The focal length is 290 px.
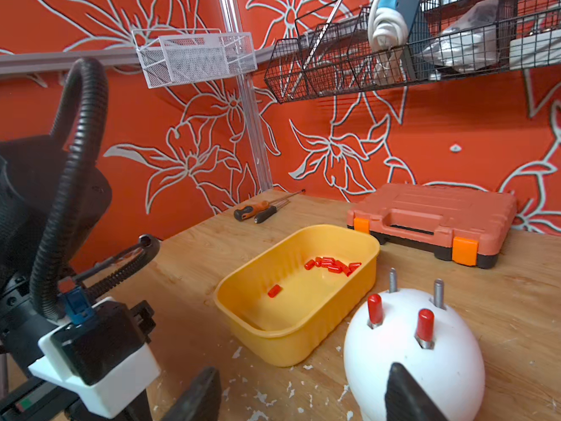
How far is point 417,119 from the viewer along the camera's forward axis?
0.61 meters

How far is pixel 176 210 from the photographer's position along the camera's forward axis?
0.88m

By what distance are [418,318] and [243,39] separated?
2.640ft

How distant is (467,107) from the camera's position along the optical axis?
53.6cm

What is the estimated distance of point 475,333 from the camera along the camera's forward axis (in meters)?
0.33

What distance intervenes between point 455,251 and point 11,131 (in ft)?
2.84

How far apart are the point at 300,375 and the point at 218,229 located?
515 millimetres

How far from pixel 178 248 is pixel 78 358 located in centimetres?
57.9

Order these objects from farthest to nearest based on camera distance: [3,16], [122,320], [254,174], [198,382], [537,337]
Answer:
[254,174] → [3,16] → [537,337] → [122,320] → [198,382]

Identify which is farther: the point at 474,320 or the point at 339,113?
the point at 339,113

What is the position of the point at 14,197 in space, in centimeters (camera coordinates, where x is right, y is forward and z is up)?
(-15.8, 18.5, 0.7)

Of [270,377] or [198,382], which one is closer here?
[198,382]

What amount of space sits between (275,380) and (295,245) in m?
0.23

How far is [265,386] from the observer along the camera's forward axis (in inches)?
13.22

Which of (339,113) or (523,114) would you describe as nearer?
(523,114)

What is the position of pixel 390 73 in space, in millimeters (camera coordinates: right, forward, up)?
(186, 471, 215)

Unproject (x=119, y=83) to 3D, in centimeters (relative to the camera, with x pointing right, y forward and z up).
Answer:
(-38.7, 73.8, 28.8)

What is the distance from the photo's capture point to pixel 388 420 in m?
0.09

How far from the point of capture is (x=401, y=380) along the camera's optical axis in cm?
8.1

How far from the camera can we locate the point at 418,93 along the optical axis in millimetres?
594

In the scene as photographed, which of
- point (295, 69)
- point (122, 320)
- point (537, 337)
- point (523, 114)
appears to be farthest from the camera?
point (295, 69)

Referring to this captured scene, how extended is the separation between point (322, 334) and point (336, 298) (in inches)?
1.78

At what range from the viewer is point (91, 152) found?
0.14 metres
